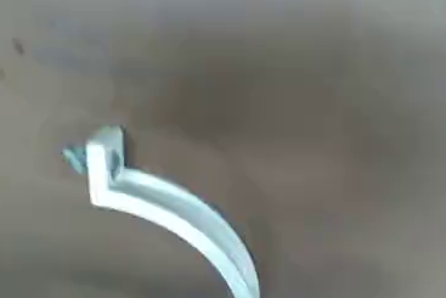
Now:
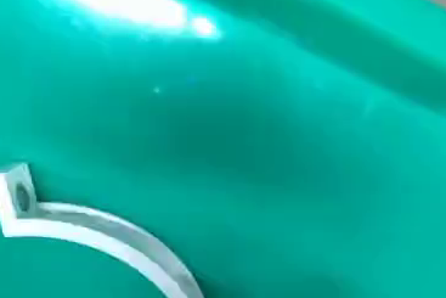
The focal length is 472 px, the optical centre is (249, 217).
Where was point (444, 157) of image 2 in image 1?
out of view
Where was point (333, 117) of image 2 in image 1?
out of view
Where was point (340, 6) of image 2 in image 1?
out of view
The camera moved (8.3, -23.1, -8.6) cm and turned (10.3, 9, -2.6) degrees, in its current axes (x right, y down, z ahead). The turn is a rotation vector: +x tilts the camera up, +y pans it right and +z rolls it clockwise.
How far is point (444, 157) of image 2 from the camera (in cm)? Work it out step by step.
In image 1: out of view, so can't triangulate
Depth by eye: about 18.0 cm
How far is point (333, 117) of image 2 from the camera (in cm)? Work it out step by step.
In image 1: out of view, so can't triangulate
Depth by eye: about 17.2 cm
